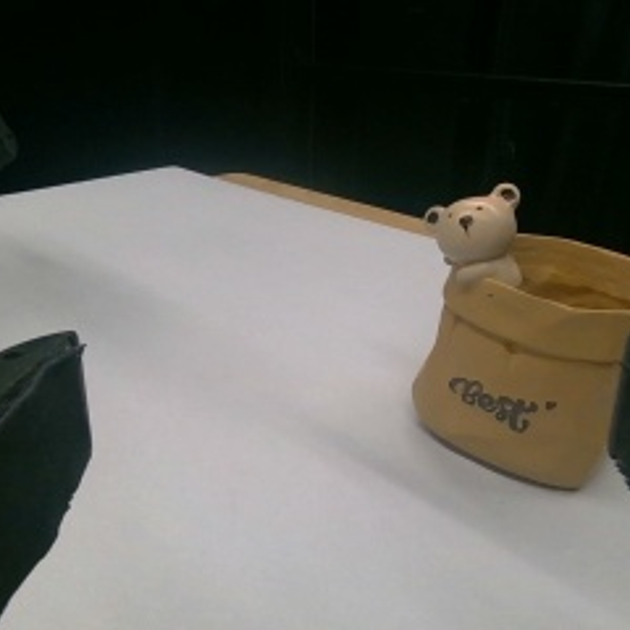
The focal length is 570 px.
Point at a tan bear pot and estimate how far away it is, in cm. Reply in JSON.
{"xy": [515, 387], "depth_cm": 20.6}
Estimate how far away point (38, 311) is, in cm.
35.5
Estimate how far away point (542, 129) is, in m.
1.698
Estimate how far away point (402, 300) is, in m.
0.375
